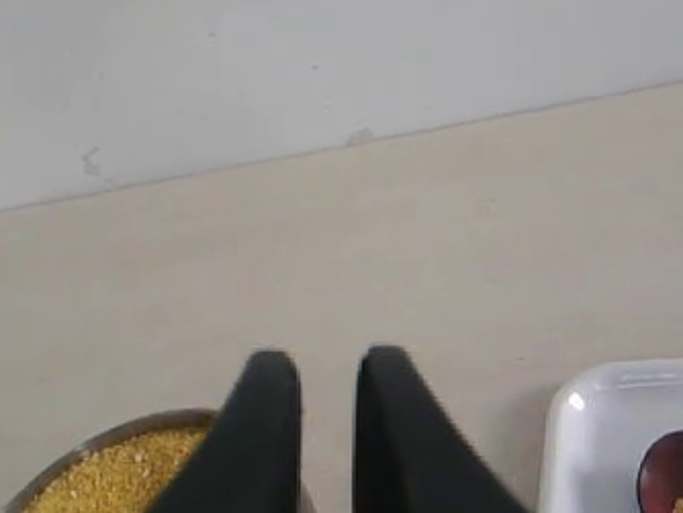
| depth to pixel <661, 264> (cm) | 52 |
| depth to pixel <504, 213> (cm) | 60 |
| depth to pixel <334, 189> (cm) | 68 |
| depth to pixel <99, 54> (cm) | 69 |
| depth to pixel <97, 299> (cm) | 66 |
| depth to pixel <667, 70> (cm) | 65 |
